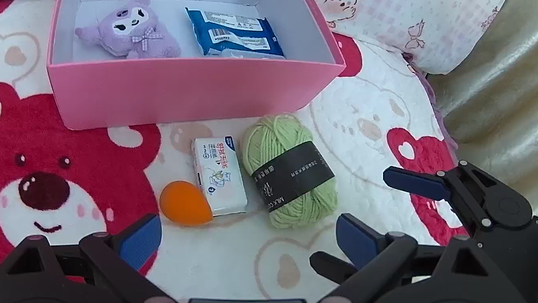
In this wrist-camera image, is the blue crinkly packet farther from the camera than the pink box @ (98, 90) or closer to it?
Options: closer | farther
farther
How should the glossy orange teardrop sponge @ (183, 204) be displaced, using the camera's left/right, up/down and forward/back directions, so that it sits where the blue crinkly packet @ (219, 31) is?
Options: left: 0.023 m, down: 0.197 m, forward: 0.095 m | left: 0.023 m, up: 0.197 m, forward: 0.095 m | right: 0.023 m, down: 0.197 m, forward: 0.095 m | right: 0.023 m, up: 0.197 m, forward: 0.095 m
right: 0.023 m, up: 0.197 m, forward: 0.095 m
The glossy orange teardrop sponge is fixed in place; which horizontal direction should the pink box @ (98, 90) be shifted to reach it?
Options: left | right
right
Looking at this image, is the glossy orange teardrop sponge narrow enough for a gripper whose fingers open to 0.054 m?
Options: Yes | No
Yes
